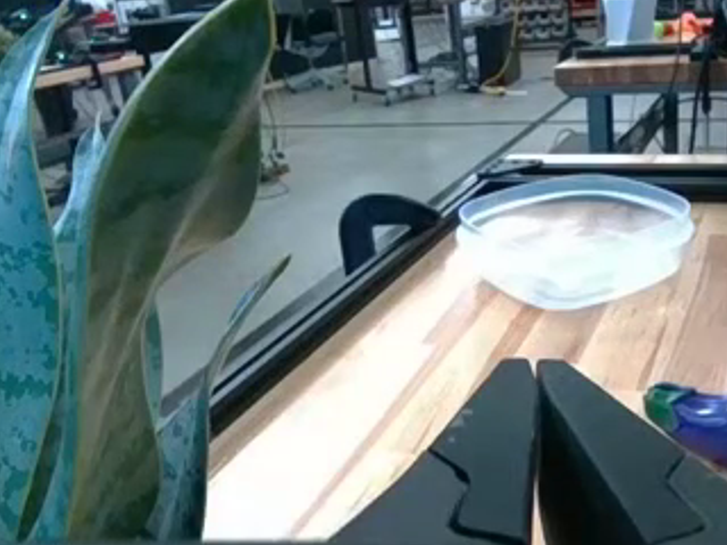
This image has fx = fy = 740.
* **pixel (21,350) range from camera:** 14.4 cm
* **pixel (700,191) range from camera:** 67.6 cm
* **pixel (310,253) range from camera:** 297.3 cm
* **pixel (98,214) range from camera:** 7.8 cm
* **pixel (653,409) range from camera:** 36.7 cm
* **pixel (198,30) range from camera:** 7.3 cm
